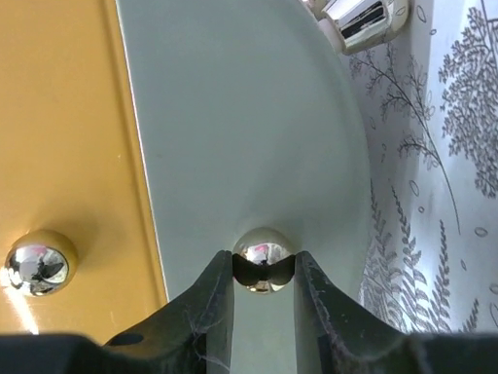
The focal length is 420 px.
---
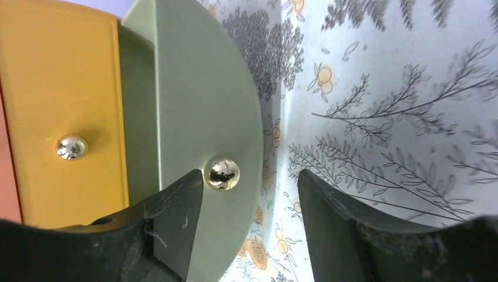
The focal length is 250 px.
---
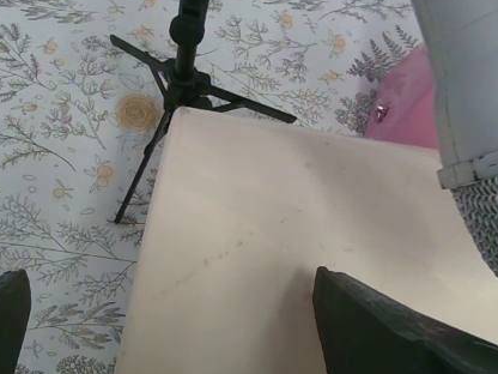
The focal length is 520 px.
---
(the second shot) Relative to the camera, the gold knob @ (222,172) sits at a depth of 6 in.
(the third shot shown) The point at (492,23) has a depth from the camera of 5 in.
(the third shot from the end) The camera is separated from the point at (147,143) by 5 in.
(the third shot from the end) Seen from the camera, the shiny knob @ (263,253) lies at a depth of 6 in.
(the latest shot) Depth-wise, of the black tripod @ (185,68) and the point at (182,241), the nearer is the point at (182,241).
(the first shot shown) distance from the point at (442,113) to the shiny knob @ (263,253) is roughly 3 in
